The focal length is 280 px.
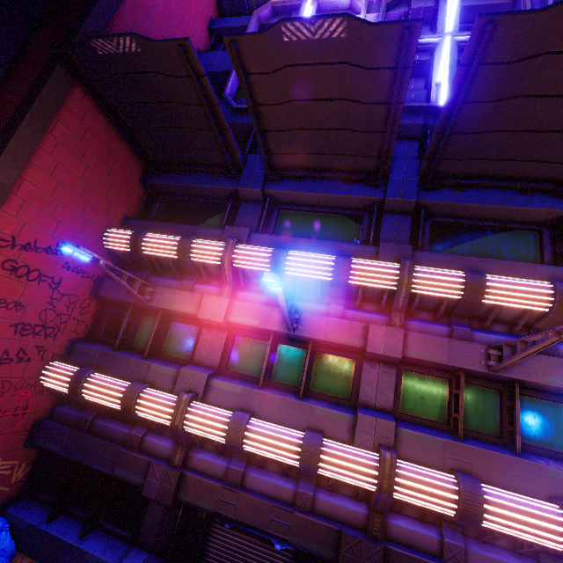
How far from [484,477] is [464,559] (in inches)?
68.2

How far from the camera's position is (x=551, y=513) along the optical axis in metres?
5.38

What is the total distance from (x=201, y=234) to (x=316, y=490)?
26.9 ft

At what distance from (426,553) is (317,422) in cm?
338

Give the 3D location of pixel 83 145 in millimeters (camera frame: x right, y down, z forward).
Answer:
(-6122, -4194, 8688)

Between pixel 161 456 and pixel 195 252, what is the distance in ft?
19.5

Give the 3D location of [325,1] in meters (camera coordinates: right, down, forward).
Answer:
(1.87, -12.06, 12.12)

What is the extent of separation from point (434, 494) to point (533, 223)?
7786 mm

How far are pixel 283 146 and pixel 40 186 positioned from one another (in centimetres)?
699

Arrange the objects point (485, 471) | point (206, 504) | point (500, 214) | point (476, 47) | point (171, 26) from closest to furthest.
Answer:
1. point (476, 47)
2. point (485, 471)
3. point (206, 504)
4. point (500, 214)
5. point (171, 26)

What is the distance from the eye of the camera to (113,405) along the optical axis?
25.7 ft

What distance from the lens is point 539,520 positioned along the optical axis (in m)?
5.36

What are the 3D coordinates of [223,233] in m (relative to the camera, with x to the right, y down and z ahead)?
(-1.99, -1.63, 9.58)

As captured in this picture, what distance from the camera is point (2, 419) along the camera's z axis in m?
7.67

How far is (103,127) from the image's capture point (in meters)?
9.24

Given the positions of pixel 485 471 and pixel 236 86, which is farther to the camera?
pixel 236 86

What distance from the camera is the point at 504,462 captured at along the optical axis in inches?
243

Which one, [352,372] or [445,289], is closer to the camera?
[445,289]

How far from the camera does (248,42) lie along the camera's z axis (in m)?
6.21

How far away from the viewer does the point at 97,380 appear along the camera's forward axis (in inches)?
319

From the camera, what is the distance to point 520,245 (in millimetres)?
8273

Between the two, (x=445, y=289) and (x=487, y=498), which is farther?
(x=445, y=289)

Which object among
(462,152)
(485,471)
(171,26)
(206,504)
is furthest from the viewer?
(171,26)
